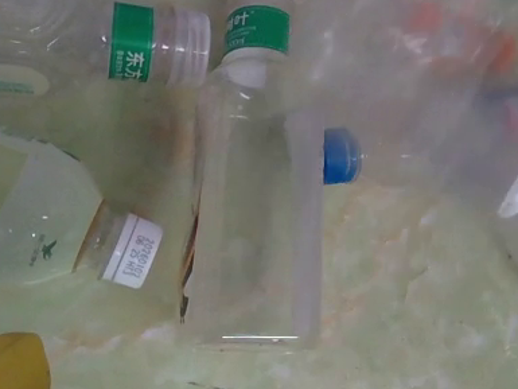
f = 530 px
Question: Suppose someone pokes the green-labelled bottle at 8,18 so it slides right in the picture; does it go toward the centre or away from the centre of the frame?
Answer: toward the centre

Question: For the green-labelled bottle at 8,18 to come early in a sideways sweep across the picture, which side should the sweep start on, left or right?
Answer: left

